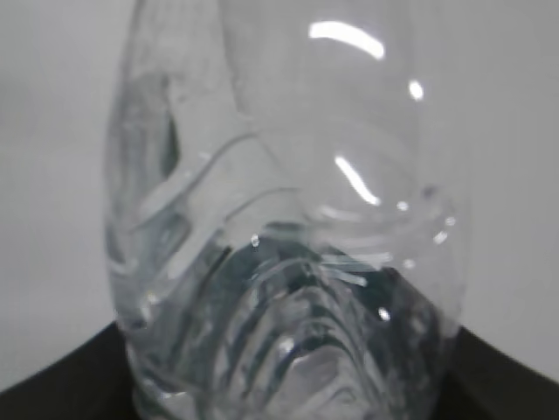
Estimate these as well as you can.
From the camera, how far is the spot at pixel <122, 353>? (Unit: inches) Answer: 3.0 in
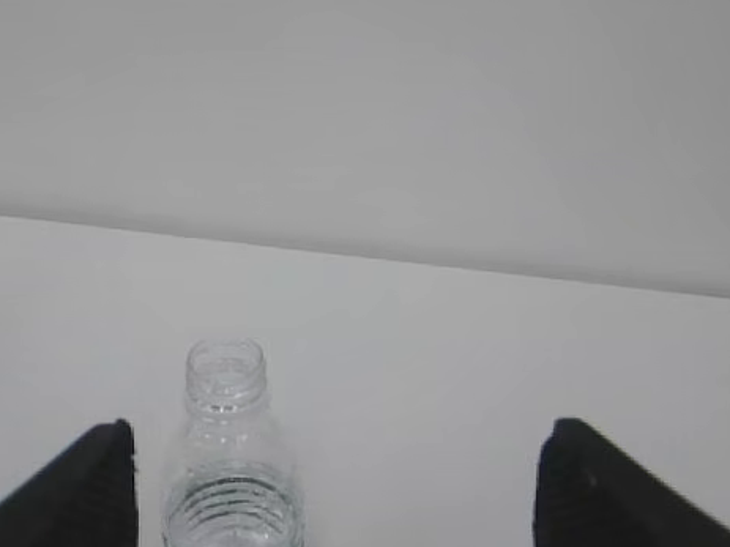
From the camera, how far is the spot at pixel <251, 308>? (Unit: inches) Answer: 22.9 in
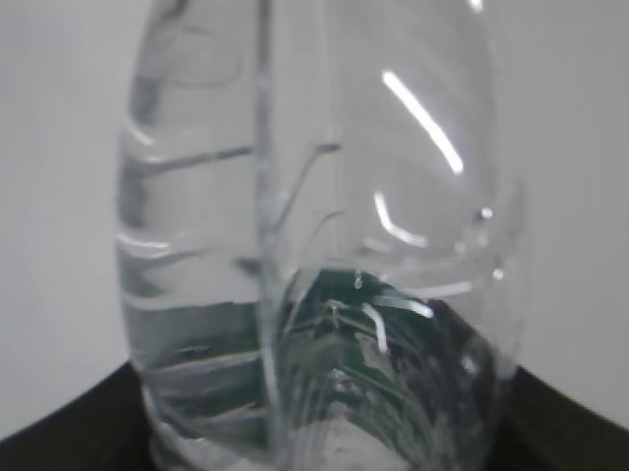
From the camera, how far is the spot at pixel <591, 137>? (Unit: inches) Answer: 12.9 in
